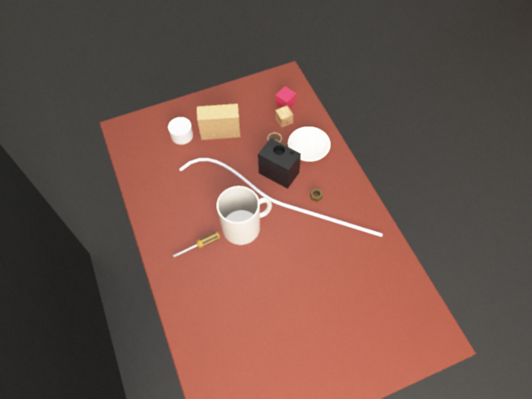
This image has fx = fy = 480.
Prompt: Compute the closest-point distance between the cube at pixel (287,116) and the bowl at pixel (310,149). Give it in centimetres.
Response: 4.0 centimeters

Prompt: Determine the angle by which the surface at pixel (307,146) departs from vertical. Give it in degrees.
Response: 90 degrees

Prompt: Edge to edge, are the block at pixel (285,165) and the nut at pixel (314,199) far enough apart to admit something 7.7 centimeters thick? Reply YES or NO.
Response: NO

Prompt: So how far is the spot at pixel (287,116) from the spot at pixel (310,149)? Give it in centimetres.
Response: 10.0 centimeters

